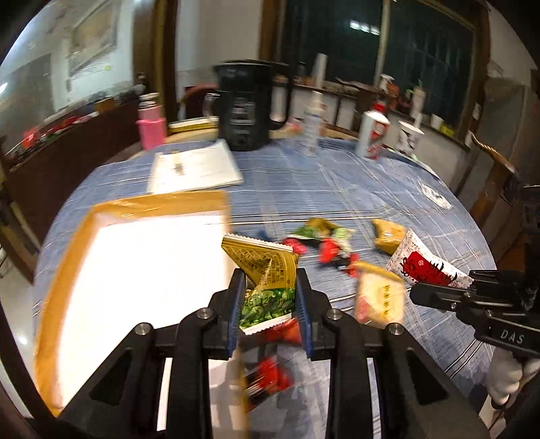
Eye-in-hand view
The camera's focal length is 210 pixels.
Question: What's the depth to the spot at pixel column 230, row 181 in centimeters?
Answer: 37.3 cm

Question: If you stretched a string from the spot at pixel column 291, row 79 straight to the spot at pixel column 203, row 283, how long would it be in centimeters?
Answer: 50.5 cm

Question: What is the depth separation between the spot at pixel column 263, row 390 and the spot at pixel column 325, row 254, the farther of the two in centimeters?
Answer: 11.1 cm

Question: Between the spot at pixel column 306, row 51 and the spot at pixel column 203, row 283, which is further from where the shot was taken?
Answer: the spot at pixel column 306, row 51

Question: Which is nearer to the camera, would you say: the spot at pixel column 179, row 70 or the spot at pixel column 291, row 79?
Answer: the spot at pixel column 291, row 79

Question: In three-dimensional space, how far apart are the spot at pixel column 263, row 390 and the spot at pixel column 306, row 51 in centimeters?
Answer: 179.7 cm

